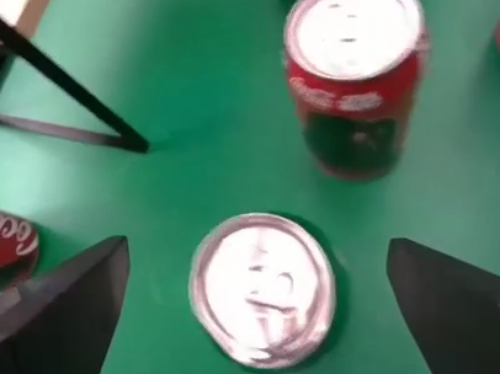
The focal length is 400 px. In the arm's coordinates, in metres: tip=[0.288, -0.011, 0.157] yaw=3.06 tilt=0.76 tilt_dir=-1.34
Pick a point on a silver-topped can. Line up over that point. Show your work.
Silver-topped can: at (264, 286)
Going straight down, the gripper lands at: (282, 275)
Error right in the picture ≈ -0.007 m
Error up in the picture ≈ -0.003 m
Picture right, in the arm's axes = (cos(yaw), sin(yaw)) = (cos(3.06), sin(3.06)) = (-0.997, 0.082)
Picture up, in the arm's axes = (-sin(yaw), cos(yaw)) = (-0.082, -0.997)
Move = error right · picture right + error up · picture up = -0.007 · (-0.997, 0.082) + (-0.003) · (-0.082, -0.997) = (0.007, 0.002) m
Goal = tip + move = (0.288, -0.011) + (0.007, 0.002) = (0.295, -0.009) m
Length of the move = √(0.007² + 0.002²) = 0.007 m
Already lined up (within 0.02 m)? 0.007 < 0.02, so yes
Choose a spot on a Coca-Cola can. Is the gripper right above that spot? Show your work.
Coca-Cola can: at (355, 70)
Going straight down, the gripper lands at: (282, 275)
Error right in the picture ≈ 0.035 m
Error up in the picture ≈ 0.081 m
Picture right, in the arm's axes = (cos(yaw), sin(yaw)) = (cos(3.06), sin(3.06)) = (-0.997, 0.082)
Picture up, in the arm's axes = (-sin(yaw), cos(yaw)) = (-0.082, -0.997)
Move = error right · picture right + error up · picture up = 0.035 · (-0.997, 0.082) + 0.081 · (-0.082, -0.997) = (-0.042, -0.078) m
Goal = tip + move = (0.288, -0.011) + (-0.042, -0.078) = (0.246, -0.089) m
Length of the move = √((-0.042)² + (-0.078)²) = 0.089 m
Lined up (within 0.02 m)? 0.089 ≥ 0.02, so no
